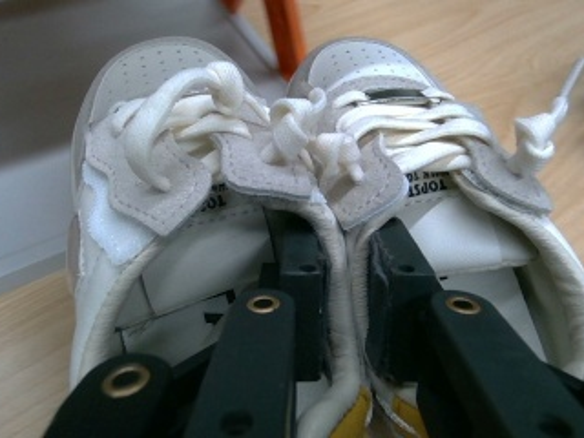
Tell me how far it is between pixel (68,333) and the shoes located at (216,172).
A string stretched from pixel (68,333) to the shoes located at (216,172) would measure 13.2 centimeters.
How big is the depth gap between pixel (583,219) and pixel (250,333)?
Relative to pixel (250,333), pixel (583,219) is further back by 17.5 centimeters.
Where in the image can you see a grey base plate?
This photo doesn't show any grey base plate.
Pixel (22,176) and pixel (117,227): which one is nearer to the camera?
Weighing pixel (22,176) against pixel (117,227) for camera distance, the nearer is pixel (117,227).
